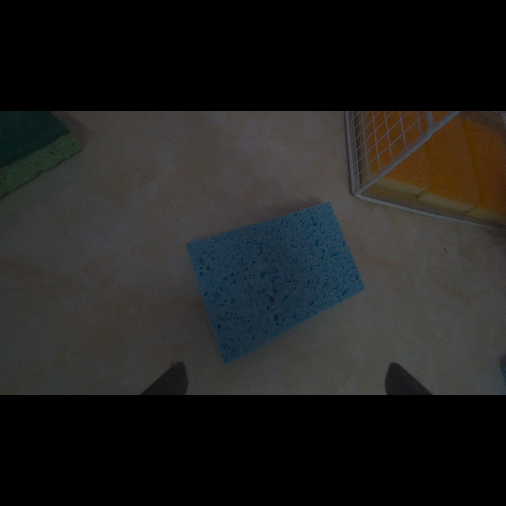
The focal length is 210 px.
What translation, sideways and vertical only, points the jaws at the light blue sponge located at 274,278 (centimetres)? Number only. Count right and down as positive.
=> (-0.6, -0.5)
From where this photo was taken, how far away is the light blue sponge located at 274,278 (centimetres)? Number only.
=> 15.1
